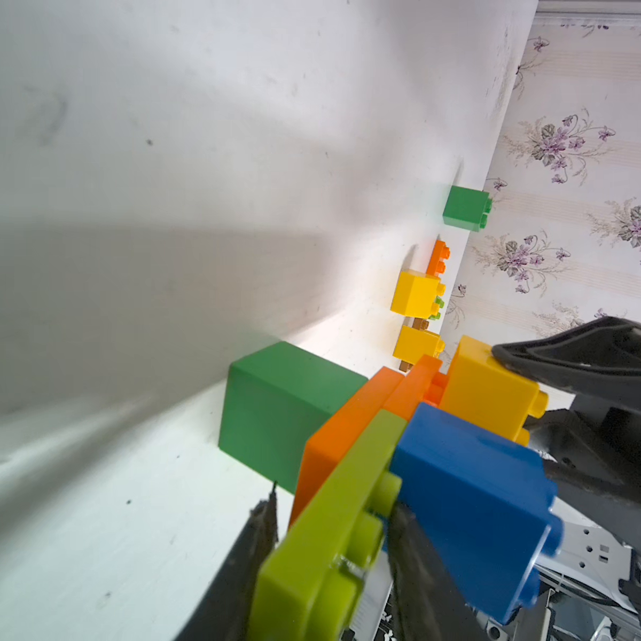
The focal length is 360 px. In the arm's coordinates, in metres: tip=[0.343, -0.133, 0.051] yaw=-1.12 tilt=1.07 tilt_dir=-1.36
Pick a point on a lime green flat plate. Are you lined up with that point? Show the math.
Lime green flat plate: pixel (326, 555)
Going straight down, the gripper lands at: (198, 435)
Error right in the picture ≈ -0.017 m (measured in the arm's xy plane; from this camera angle, the point appears right of the landing spot)
Error up in the picture ≈ 0.031 m (measured in the arm's xy plane; from this camera angle, the point appears below the landing spot)
Picture right, in the arm's axes = (cos(yaw), sin(yaw)) = (cos(-1.12), sin(-1.12)) = (0.436, -0.900)
Picture up, in the arm's axes = (-sin(yaw), cos(yaw)) = (0.900, 0.436)
Move = error right × picture right + error up × picture up = -0.017 × (0.436, -0.900) + 0.031 × (0.900, 0.436) = (0.020, 0.029) m
Goal = tip + move = (0.343, -0.133) + (0.020, 0.029) = (0.363, -0.104) m
Length of the move = √(0.020² + 0.029²) = 0.035 m
Lined up (within 0.02 m)? 0.035 ≥ 0.02, so no
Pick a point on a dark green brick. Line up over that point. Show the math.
Dark green brick: pixel (276, 411)
Going straight down, the gripper lands at: (198, 435)
Error right in the picture ≈ 0.016 m
Error up in the picture ≈ 0.004 m
Picture right, in the arm's axes = (cos(yaw), sin(yaw)) = (cos(-1.12), sin(-1.12)) = (0.436, -0.900)
Picture up, in the arm's axes = (-sin(yaw), cos(yaw)) = (0.900, 0.436)
Move = error right × picture right + error up × picture up = 0.016 × (0.436, -0.900) + 0.004 × (0.900, 0.436) = (0.011, -0.013) m
Goal = tip + move = (0.343, -0.133) + (0.011, -0.013) = (0.354, -0.146) m
Length of the move = √(0.011² + (-0.013)²) = 0.017 m
Lined up already (within 0.02 m)? 0.017 < 0.02, so yes
